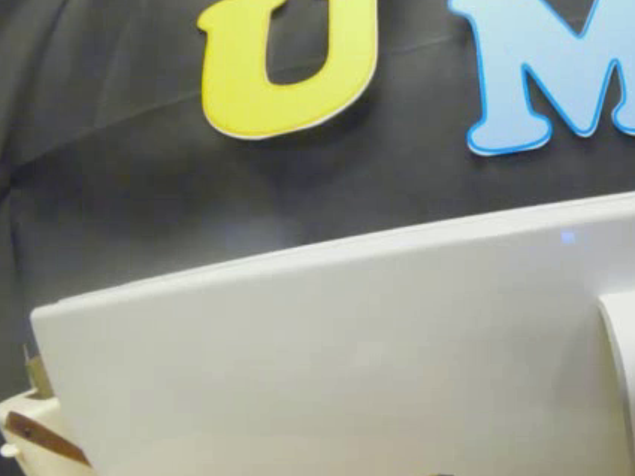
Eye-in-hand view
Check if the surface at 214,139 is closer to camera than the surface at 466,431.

no

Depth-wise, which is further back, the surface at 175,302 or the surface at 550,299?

the surface at 175,302

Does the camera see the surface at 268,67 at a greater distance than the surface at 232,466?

yes

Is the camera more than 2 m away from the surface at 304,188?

no

